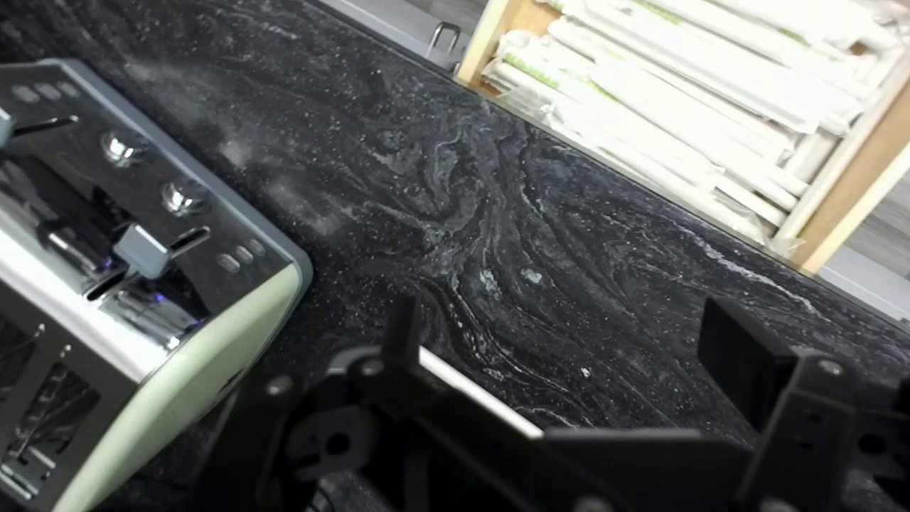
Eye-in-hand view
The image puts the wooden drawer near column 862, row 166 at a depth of 43.7 centimeters.
